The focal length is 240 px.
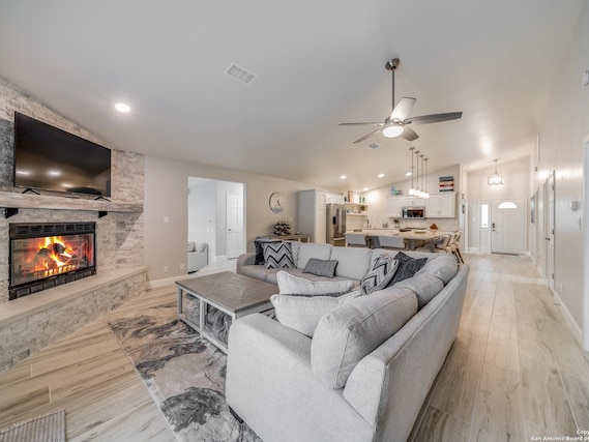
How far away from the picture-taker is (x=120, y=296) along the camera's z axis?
3.51 metres

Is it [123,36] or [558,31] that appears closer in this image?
[123,36]

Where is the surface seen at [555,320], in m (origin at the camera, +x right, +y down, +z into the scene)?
(3.23, 1.23, 3.09)

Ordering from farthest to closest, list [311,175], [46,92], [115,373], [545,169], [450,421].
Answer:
[311,175] > [545,169] > [46,92] > [115,373] > [450,421]

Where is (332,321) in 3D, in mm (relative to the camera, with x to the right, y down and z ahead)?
(164, 433, 1053)

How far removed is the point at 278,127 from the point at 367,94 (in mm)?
1460

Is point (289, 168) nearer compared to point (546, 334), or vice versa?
point (546, 334)

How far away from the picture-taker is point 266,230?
21.7 ft

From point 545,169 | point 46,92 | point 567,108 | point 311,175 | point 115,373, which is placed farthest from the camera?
point 311,175

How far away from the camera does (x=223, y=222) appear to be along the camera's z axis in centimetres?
757

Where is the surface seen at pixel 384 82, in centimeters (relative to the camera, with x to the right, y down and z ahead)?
(116, -179, 315)

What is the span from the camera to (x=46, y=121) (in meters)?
2.83

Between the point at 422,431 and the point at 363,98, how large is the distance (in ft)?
11.8

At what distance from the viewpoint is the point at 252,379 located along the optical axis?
138cm

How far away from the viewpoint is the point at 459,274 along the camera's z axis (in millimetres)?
2271

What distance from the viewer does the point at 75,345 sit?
244 cm

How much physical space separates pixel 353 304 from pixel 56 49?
316 centimetres

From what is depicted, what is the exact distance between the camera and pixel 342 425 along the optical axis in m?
0.98

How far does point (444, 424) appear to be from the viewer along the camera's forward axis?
1.53 meters

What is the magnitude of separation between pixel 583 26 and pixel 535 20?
44cm

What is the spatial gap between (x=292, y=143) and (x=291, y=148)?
0.24m

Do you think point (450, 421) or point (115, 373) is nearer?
point (450, 421)

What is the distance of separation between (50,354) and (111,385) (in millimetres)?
998
